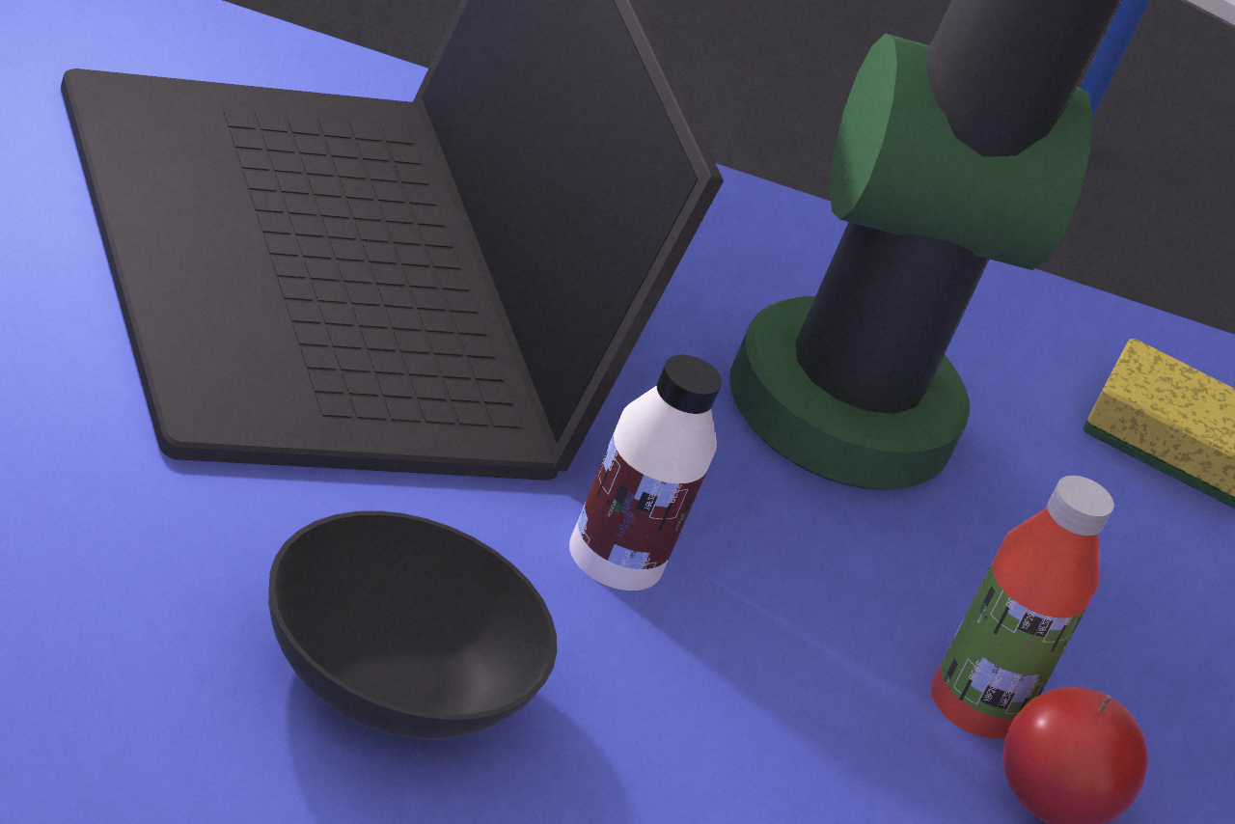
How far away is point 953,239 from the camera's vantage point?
6.279ft

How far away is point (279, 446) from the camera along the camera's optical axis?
1841 mm

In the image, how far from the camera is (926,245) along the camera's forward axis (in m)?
1.921

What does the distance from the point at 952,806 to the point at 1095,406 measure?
14.22 inches

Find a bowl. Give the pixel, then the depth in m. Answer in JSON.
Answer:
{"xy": [409, 624], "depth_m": 1.778}

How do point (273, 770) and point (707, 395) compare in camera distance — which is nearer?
point (273, 770)

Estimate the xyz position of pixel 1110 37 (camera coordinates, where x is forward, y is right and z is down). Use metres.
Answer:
(3.968, 0.538, -0.409)

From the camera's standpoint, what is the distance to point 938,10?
4.238 m

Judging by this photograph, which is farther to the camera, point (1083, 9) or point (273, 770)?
point (1083, 9)

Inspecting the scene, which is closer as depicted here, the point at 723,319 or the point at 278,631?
the point at 278,631

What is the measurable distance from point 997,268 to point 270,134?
460 millimetres

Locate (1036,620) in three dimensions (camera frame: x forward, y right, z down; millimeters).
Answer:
(1811, 209, 104)

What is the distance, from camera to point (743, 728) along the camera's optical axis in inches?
71.05

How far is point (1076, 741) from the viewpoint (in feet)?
5.848

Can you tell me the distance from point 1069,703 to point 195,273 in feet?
1.690

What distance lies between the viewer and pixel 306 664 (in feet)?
5.501

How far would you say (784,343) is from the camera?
6.603ft

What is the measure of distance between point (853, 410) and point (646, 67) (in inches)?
9.37
